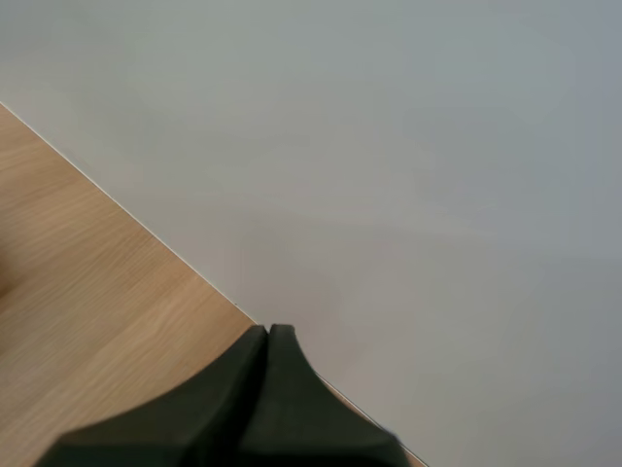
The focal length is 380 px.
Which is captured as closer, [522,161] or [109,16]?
[522,161]

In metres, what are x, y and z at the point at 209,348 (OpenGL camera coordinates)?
(-0.115, -0.123, -0.415)

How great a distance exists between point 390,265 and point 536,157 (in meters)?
0.129

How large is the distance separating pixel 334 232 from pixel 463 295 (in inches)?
4.23

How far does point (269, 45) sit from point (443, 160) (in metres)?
0.133

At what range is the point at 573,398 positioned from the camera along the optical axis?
0.884ft

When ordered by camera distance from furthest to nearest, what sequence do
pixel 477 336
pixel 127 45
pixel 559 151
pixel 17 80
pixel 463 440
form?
pixel 17 80 > pixel 463 440 > pixel 127 45 > pixel 477 336 > pixel 559 151

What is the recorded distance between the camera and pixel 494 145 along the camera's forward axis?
0.205 metres

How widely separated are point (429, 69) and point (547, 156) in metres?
0.077

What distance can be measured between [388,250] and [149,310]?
0.917ft

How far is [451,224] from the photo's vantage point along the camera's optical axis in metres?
0.246

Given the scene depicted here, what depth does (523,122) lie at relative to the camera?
191 millimetres

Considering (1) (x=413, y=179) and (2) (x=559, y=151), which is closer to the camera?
(2) (x=559, y=151)

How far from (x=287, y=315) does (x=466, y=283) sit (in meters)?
0.207

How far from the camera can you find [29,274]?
1.277 ft

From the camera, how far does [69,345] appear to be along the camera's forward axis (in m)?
0.365

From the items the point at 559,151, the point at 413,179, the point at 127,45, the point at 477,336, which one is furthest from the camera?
the point at 127,45

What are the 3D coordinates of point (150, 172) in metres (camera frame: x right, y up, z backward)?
(-0.175, 0.069, -0.402)

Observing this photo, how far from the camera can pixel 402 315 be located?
315 mm

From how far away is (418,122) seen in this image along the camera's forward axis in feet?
0.719

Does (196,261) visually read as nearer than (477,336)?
No

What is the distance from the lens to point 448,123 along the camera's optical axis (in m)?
0.211

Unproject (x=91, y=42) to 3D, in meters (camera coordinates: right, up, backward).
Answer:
(-0.199, 0.175, -0.335)
